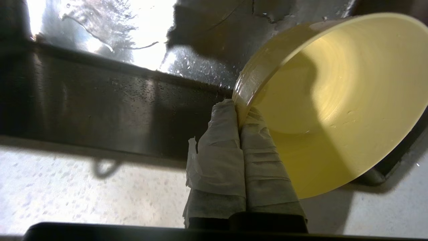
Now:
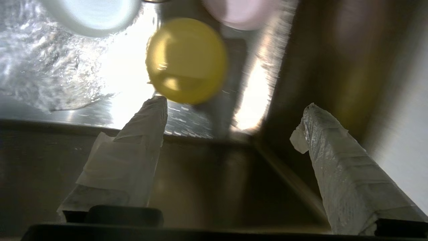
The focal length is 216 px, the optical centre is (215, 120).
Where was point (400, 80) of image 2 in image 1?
out of view
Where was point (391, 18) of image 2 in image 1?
out of view
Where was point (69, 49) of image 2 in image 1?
out of view
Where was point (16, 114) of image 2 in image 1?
[78, 48]
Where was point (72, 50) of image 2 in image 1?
out of view
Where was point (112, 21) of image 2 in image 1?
out of view
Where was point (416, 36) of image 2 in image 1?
out of view
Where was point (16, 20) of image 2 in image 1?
out of view
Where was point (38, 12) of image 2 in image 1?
out of view
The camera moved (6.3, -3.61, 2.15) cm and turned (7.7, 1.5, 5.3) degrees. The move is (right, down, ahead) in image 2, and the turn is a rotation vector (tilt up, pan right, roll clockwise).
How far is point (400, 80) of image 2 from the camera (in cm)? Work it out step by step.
Same point in image 1: out of view, so can't triangulate
Depth ≈ 21.1 cm
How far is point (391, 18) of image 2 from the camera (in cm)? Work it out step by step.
Same point in image 1: out of view, so can't triangulate
Depth ≈ 22.4 cm
